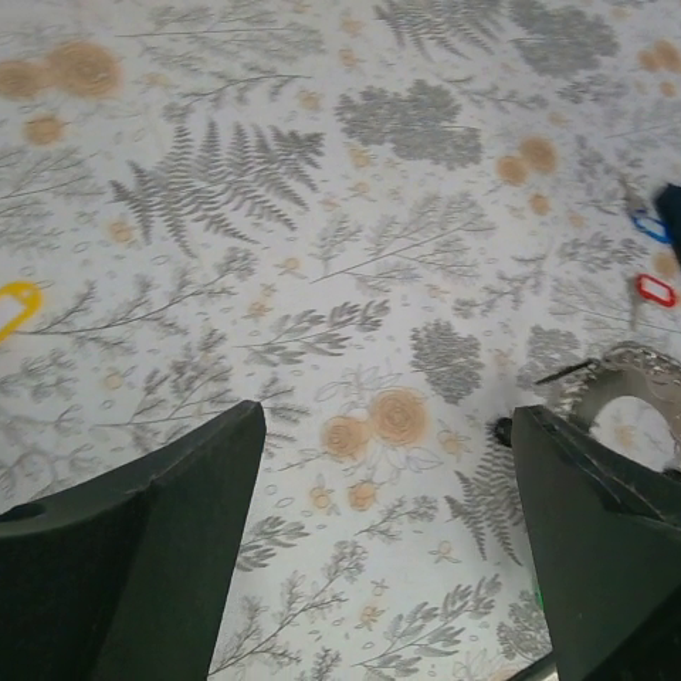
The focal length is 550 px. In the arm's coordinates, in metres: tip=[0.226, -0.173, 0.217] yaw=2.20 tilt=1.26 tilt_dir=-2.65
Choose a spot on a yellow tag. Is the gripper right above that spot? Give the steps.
Yellow tag: at (16, 301)
Spot straight below the gripper: (260, 492)
Error right in the image: about -0.146 m
Error up in the image: about 0.099 m
Image right, in the arm's axes = (cos(yaw), sin(yaw)) = (cos(2.20), sin(2.20)) = (-0.589, 0.808)
Image up, in the arm's axes = (-sin(yaw), cos(yaw)) = (-0.808, -0.589)
Move = error right * image right + error up * image up = -0.146 * (-0.589, 0.808) + 0.099 * (-0.808, -0.589) = (0.006, -0.176) m
Target = tip + move = (0.226, -0.173) + (0.006, -0.176) = (0.232, -0.349) m
Distance to move = sqrt(0.006^2 + (-0.176)^2) = 0.176 m
Lined up (within 0.02 m)? 0.176 >= 0.02, so no
